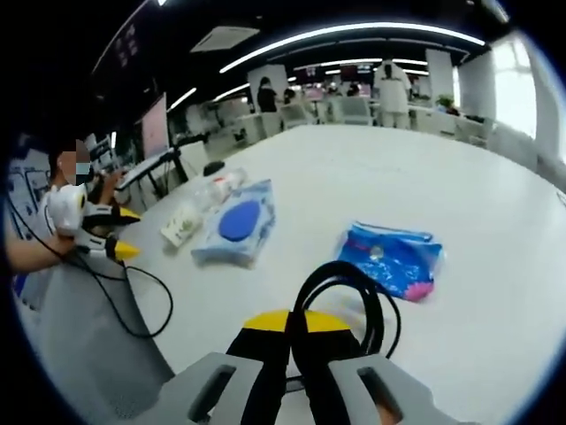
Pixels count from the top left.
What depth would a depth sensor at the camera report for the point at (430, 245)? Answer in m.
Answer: Approximately 0.182 m.
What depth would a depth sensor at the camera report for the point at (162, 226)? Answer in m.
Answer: Approximately 0.410 m.
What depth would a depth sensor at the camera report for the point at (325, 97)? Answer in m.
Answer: Approximately 2.887 m.
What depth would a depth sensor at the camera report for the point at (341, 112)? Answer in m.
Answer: Approximately 2.384 m.
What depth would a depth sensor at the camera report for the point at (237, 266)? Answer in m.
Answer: Approximately 0.260 m.
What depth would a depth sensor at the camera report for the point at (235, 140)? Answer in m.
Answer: Approximately 4.276 m.
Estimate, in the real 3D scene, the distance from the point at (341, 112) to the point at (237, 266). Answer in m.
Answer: I'd say 2.831 m.
